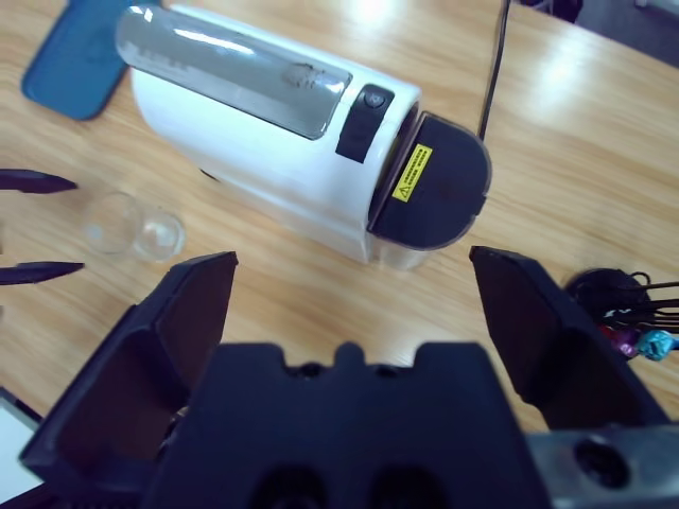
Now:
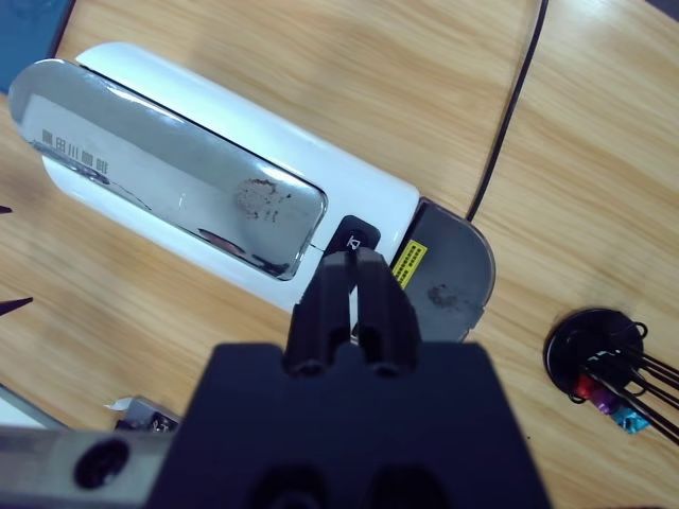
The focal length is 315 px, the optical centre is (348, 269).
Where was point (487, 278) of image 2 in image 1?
[485, 173]
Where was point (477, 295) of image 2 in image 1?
[479, 183]
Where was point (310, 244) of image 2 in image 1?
[340, 101]
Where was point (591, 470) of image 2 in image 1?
hidden
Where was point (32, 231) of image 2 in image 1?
[68, 229]
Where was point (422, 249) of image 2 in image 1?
[428, 151]
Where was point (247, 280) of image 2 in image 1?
[286, 151]
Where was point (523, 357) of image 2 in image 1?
hidden
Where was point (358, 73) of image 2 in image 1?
hidden
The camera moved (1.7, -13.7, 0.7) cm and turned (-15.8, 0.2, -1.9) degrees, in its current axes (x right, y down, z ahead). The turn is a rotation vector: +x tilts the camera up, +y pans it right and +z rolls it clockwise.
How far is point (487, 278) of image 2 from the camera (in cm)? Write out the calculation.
In image 1: (485, 173)
Lens distortion: small
Corrected for the turn = (485, 173) rotated by (15.8, -0.2, 1.9) degrees = (507, 72)
Disparity in y = 72 - 278 = -206 px
Pixels from centre = 72 - 269 = -197 px
Depth = (focal length · move down - pixels from centre · move ahead) / disparity = (315 · (-13.7) - (-197) · 0.7) / (-206) = (-4315.5 - (-137.9)) / (-206) = -4177.6 / (-206) = 20.3 cm
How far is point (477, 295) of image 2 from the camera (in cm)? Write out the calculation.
In image 1: (479, 183)
Lens distortion: small
Corrected for the turn = (479, 183) rotated by (15.8, -0.2, 1.9) degrees = (498, 85)
Disparity in y = 85 - 295 = -210 px
Pixels from centre = 85 - 269 = -184 px
Depth = (focal length · move down - pixels from centre · move ahead) / disparity = (315 · (-13.7) - (-184) · 0.7) / (-210) = (-4315.5 - (-128.8)) / (-210) = -4186.7 / (-210) = 19.9 cm
